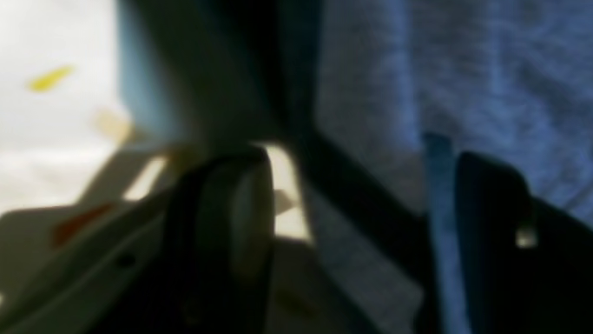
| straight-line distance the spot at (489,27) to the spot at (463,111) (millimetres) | 27 |
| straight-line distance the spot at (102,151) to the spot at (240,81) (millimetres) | 37 |
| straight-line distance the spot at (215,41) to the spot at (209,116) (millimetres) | 18 |
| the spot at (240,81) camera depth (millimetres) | 126 |
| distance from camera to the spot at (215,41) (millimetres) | 123 |
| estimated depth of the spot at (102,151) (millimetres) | 118 |
